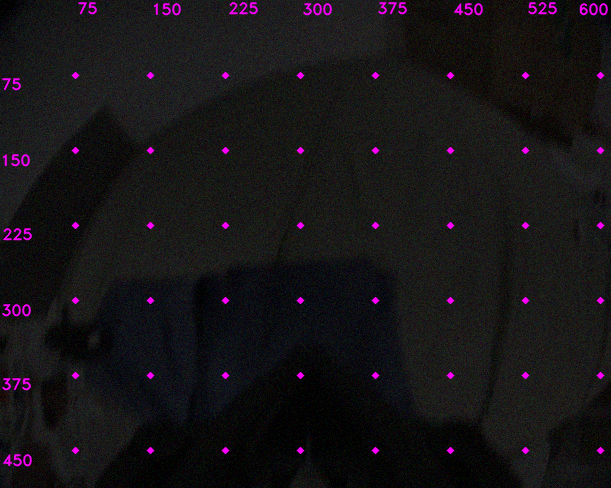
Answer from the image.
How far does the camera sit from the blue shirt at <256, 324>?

The depth of the blue shirt at <256, 324> is 7 inches.

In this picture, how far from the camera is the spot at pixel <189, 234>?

Looking through the camera, the spot at pixel <189, 234> is about 12 inches away.

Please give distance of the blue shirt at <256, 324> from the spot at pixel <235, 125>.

The 3D distance between the blue shirt at <256, 324> and the spot at pixel <235, 125> comes to 20 inches.

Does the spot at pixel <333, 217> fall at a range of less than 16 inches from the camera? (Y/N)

Y.

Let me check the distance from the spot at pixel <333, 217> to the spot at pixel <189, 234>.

A straight line from the spot at pixel <333, 217> to the spot at pixel <189, 234> would be 9 inches long.

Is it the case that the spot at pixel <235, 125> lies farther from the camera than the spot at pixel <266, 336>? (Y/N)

Y.

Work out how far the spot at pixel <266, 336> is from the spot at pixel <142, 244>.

The spot at pixel <266, 336> and the spot at pixel <142, 244> are 13 inches apart.

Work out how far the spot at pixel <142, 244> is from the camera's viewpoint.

The spot at pixel <142, 244> has a depth from the camera of 13 inches.

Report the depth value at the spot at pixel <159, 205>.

From the viewpoint of this photo, the spot at pixel <159, 205> is 15 inches away.

